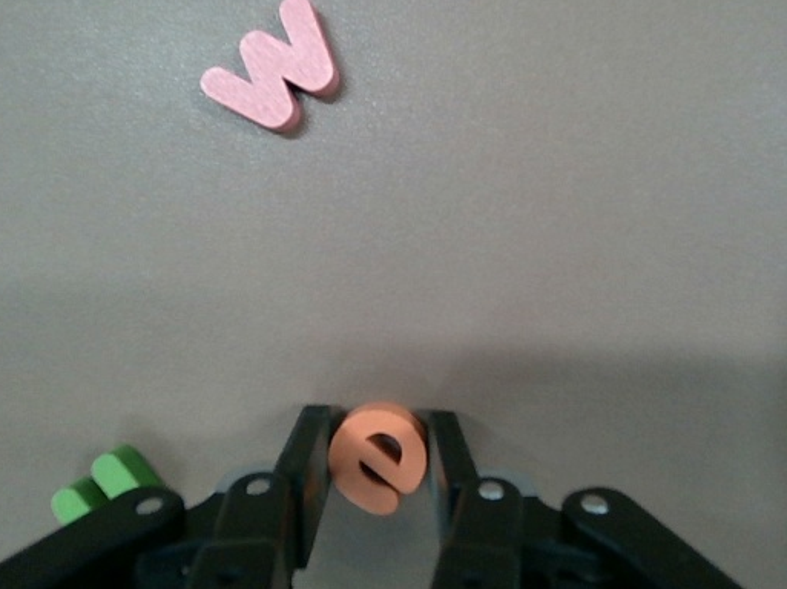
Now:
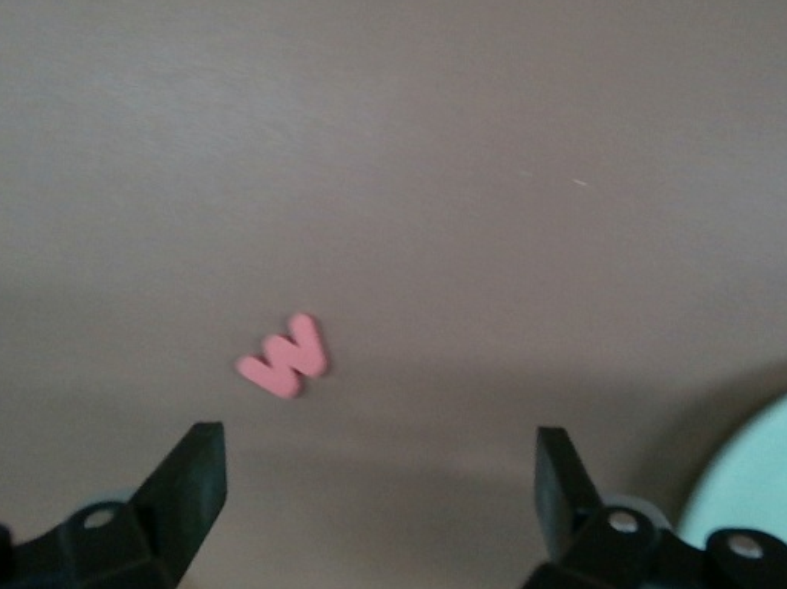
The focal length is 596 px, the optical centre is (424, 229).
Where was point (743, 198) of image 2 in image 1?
out of view
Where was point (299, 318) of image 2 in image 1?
[290, 0]
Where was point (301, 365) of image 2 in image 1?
[298, 76]
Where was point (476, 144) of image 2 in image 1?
out of view
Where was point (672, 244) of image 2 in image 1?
out of view
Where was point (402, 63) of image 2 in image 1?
out of view
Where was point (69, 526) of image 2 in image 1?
on the gripper
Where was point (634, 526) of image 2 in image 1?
on the gripper
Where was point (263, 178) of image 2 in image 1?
out of view
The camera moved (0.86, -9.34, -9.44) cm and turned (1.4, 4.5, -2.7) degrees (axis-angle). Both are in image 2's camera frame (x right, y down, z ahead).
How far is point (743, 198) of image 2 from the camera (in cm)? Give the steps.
In image 1: out of view, so can't triangulate
Depth by eye ≈ 25.7 cm
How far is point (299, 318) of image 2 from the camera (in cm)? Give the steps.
In image 1: (290, 0)
Lens distortion: small
Corrected for the turn = (290, 0) rotated by (-1.4, -4.5, 2.7) degrees = (252, 5)
Disparity in y = 5 - 318 = -313 px
Pixels from centre = 5 - 229 = -224 px
Depth = (focal length × move down - pixels from centre × move ahead) / disparity = (596 × (-9.34) - (-224) × (-9.44)) / (-313) = (-5566.64 - 2114.56) / (-313) = -7681.2 / (-313) = 24.5 cm
